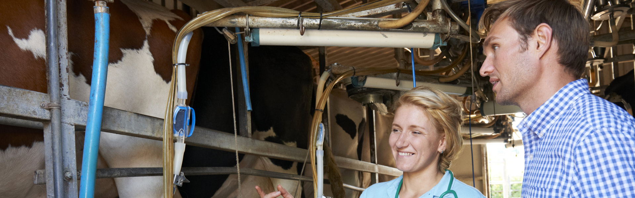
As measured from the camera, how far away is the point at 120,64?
2.29m

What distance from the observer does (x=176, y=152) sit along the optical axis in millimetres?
1970

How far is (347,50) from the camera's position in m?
7.25

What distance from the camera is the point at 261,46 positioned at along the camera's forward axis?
380cm

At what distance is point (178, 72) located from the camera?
206 centimetres

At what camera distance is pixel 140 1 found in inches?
109

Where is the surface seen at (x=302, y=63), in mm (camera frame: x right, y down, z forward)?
(-140, -322, 4086)

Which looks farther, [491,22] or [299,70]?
[299,70]

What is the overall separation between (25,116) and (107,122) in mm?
312

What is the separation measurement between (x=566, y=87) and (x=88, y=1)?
214 cm

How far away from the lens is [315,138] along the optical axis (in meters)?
2.89

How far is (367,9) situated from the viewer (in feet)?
7.77

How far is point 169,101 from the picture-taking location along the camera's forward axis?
203cm

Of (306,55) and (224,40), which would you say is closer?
(224,40)

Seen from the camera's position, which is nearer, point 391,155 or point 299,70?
point 299,70

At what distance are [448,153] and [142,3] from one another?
80.0 inches

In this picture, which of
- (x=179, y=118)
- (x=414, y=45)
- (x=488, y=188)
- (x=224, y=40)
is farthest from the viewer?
(x=488, y=188)

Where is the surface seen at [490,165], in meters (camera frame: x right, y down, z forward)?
(5.66, 2.18, 14.65)

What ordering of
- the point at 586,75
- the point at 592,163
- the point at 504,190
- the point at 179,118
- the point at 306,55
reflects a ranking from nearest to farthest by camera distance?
1. the point at 592,163
2. the point at 179,118
3. the point at 306,55
4. the point at 586,75
5. the point at 504,190

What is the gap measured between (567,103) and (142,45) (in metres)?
2.09

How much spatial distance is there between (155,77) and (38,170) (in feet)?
3.09

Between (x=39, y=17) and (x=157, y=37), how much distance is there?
64 centimetres

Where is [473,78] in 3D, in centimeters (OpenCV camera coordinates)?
(144, -19, 412)
